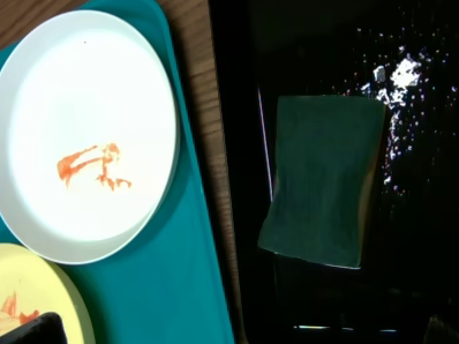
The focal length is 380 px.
Operator: Would cropping away the right half of this picture keep the sponge in view?
A. no
B. yes
Robot: A
Operator: Which side of the image centre has room free of the sponge, left or right?
A. right
B. left
Robot: B
